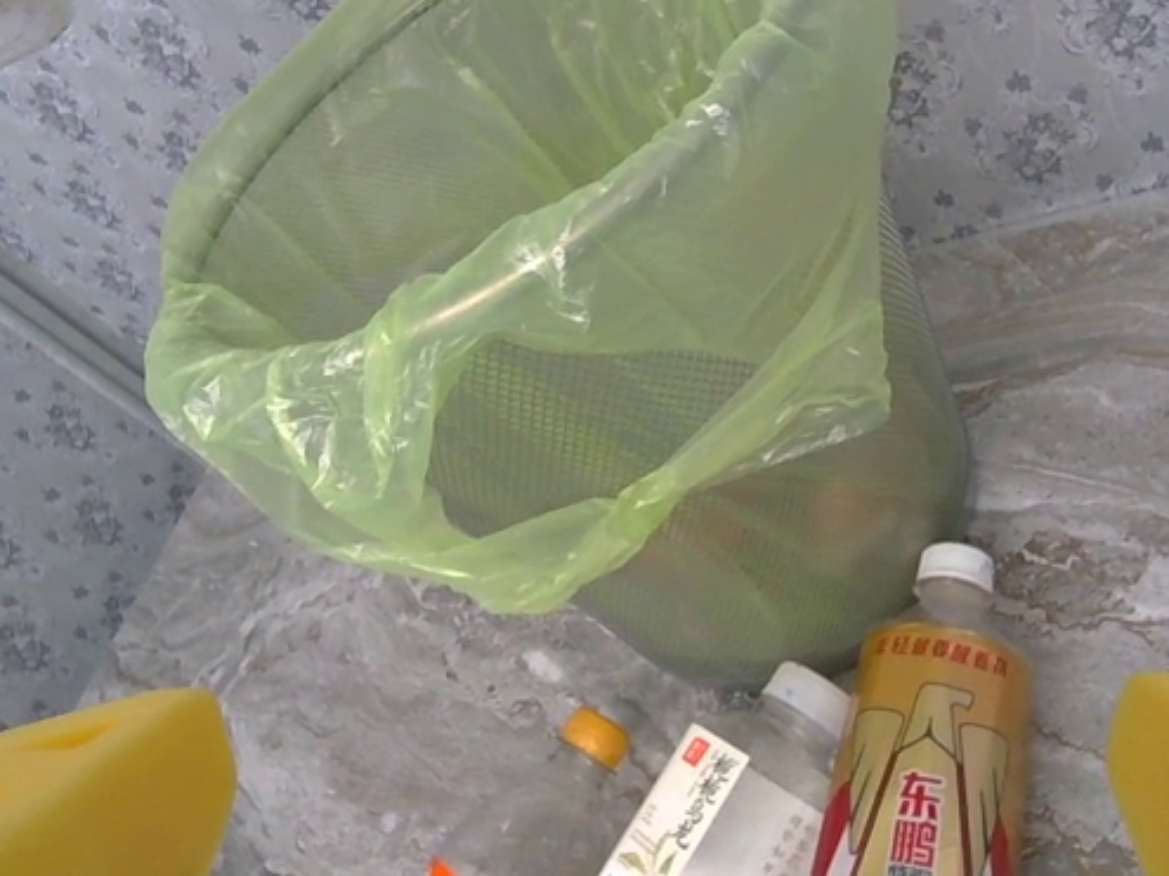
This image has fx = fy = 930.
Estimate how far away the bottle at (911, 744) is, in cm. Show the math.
True size ≈ 6.1 cm
Edge pixels: (846, 740), (1023, 753)
Size in the image = sqrt((1023 - 846)^2 + (753 - 740)^2) = 177 px
Distance from the camera = focal length * true size / size in the image = 930 * 6.1 / 177 = 32.1 cm
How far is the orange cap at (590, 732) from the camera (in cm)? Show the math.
True size ≈ 2.9 cm
Edge pixels: (570, 720), (624, 753)
Size in the image = sqrt((624 - 570)^2 + (753 - 720)^2) = 63 px
Distance from the camera = focal length * true size / size in the image = 930 * 2.9 / 63 = 42.8 cm
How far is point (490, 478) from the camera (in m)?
0.251
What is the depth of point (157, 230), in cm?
70.2
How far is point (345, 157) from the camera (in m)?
0.416
